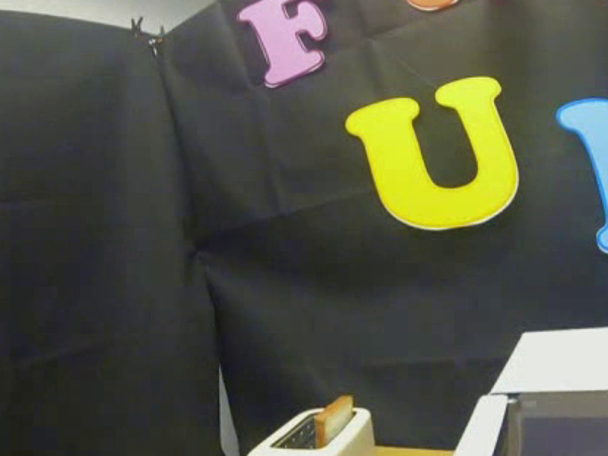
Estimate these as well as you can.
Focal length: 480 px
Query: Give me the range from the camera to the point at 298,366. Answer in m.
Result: That's 0.983 m.
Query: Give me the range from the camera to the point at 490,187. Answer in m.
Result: That's 0.811 m.
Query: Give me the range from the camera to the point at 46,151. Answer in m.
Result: That's 0.884 m.
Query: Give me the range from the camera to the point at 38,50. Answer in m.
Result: That's 0.952 m.
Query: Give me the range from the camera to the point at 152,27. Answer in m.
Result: That's 1.339 m.
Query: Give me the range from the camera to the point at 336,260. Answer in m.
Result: That's 0.962 m.
